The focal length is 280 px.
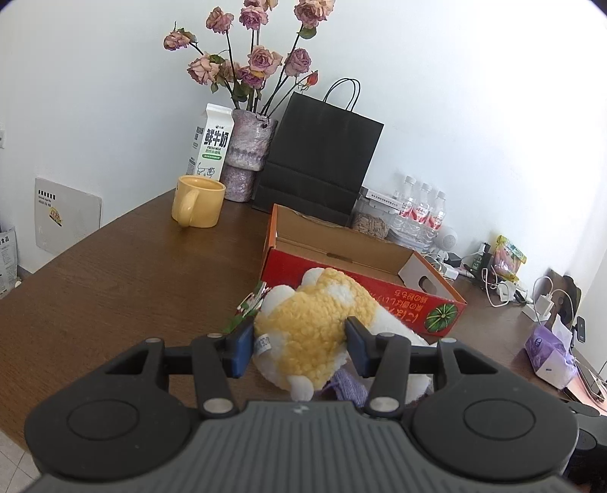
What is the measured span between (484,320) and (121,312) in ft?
2.33

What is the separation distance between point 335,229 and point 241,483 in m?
0.55

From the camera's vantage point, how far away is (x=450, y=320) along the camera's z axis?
16.05 inches

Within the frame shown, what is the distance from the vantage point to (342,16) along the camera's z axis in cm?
62.8

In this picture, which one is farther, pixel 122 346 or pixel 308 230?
pixel 308 230

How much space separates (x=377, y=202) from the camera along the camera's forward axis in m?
0.70

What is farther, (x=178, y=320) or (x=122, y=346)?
(x=178, y=320)

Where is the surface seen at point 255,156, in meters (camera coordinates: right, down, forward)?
(-0.117, -0.249, 0.691)

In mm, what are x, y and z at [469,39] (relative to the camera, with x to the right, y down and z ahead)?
(575, -733, 632)

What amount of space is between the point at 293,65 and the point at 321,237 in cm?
40.1

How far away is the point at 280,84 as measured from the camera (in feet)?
1.94

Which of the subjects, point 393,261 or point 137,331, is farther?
point 393,261

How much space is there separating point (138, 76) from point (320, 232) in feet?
2.57

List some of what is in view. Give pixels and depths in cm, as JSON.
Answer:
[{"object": "plush sheep", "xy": [314, 326], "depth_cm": 13.6}, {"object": "purple cloth", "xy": [349, 385], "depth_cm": 24.0}, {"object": "wall", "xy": [474, 94], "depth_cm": 71.2}]

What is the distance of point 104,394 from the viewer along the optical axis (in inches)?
2.07

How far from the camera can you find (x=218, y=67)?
20.83 inches

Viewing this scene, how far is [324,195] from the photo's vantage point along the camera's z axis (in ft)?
2.40

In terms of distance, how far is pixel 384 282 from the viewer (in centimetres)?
36.7
